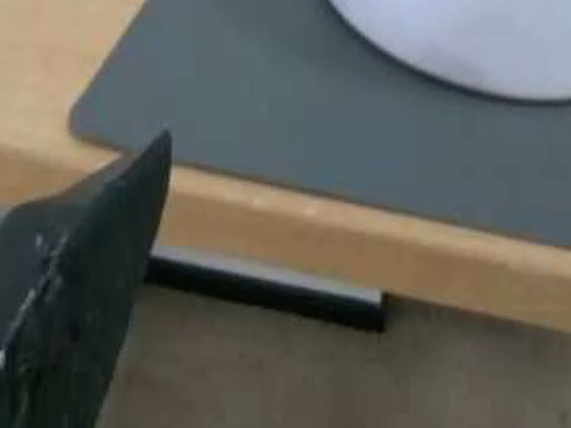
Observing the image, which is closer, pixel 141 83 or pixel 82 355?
pixel 82 355

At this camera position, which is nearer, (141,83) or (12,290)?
(12,290)

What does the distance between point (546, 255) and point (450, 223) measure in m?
0.04

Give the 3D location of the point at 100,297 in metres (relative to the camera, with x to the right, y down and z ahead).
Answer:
(-0.028, 0.010, 0.104)

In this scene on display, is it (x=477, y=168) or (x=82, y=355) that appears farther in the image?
(x=477, y=168)

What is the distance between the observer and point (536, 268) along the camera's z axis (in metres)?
0.22

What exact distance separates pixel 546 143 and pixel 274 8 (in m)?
0.14

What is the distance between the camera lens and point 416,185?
238 mm

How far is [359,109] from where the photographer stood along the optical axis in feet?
0.87

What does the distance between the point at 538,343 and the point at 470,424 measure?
0.22 m

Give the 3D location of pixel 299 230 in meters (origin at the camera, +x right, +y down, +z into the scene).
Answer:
(0.006, 0.004, 0.235)

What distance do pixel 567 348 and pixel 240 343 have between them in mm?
623

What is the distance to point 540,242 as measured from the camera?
223mm

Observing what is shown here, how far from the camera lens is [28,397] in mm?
85

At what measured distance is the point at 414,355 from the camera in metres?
1.17

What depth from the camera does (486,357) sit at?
1.17m

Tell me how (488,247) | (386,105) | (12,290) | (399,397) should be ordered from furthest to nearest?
1. (399,397)
2. (386,105)
3. (488,247)
4. (12,290)

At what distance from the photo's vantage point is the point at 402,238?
0.740 feet

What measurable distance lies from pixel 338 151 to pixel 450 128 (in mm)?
51

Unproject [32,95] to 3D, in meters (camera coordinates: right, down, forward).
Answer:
(-0.099, -0.036, 0.265)

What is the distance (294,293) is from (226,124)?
38.12 inches

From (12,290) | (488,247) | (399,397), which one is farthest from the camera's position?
(399,397)

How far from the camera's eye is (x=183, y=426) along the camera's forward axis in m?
1.10
